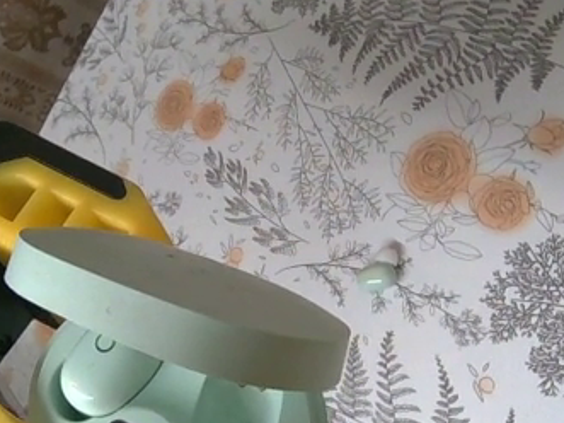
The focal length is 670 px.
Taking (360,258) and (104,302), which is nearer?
(104,302)

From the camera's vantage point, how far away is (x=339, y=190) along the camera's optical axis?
40.1 cm

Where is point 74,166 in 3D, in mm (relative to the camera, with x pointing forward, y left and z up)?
(149, 47, 10)

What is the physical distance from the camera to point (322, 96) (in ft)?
1.394

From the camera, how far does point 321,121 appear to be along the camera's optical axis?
1.381 ft

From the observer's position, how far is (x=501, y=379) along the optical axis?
0.324 metres

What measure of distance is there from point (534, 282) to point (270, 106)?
204 mm

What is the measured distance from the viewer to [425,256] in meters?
0.361

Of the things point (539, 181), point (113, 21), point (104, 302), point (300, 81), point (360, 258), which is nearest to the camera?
point (104, 302)

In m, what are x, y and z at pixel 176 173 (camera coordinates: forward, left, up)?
(0.482, 0.077, 0.028)

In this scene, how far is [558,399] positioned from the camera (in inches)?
12.15

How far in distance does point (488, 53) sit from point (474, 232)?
0.098m

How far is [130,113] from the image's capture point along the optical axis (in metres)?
0.528

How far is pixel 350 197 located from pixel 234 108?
0.119 meters

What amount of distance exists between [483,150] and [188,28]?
259 millimetres

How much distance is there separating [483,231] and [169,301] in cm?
27.9

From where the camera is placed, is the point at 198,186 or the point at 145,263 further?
the point at 198,186

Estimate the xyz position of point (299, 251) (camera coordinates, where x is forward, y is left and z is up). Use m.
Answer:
(0.406, -0.010, -0.025)

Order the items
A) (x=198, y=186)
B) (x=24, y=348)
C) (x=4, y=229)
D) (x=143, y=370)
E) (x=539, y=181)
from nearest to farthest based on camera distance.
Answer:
(x=143, y=370) → (x=4, y=229) → (x=539, y=181) → (x=198, y=186) → (x=24, y=348)

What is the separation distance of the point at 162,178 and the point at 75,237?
0.378 m

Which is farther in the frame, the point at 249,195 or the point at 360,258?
the point at 249,195

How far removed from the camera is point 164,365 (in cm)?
12.1

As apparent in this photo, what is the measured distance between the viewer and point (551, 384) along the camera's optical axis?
0.312m
